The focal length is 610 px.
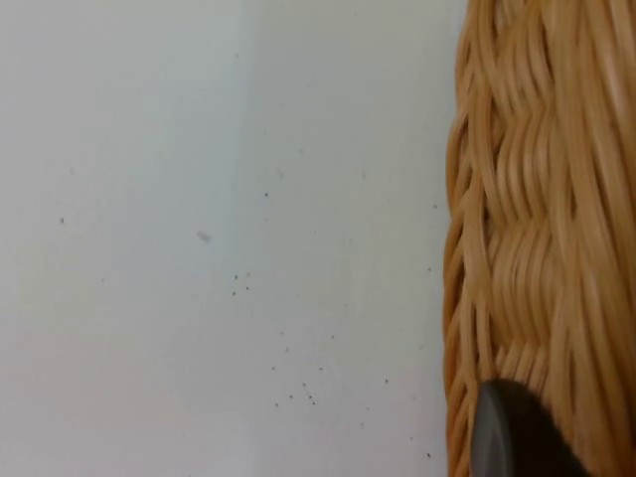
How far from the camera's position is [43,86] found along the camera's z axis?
0.141 metres

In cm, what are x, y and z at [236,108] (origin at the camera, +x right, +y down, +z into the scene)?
(-2.2, -3.7, 16.0)

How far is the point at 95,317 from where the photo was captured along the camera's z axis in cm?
14.4

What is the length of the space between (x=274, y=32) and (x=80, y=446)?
0.377ft

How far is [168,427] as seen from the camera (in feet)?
0.493

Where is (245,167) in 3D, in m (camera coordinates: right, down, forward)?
(-0.020, -0.022, 0.161)

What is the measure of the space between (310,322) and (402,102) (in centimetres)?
7.0

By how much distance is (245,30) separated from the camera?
162 millimetres

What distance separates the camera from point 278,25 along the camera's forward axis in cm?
16.6

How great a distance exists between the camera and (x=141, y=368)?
0.148m

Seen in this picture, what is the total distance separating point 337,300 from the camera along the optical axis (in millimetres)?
170

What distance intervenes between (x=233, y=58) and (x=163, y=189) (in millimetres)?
40

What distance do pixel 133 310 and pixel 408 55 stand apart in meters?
0.107

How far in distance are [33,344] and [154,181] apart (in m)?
0.047

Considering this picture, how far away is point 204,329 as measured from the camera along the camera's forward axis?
155mm

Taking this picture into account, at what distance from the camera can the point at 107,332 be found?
14.5cm

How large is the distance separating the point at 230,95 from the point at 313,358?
0.241ft

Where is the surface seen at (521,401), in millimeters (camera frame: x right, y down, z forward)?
(34, 26, 106)
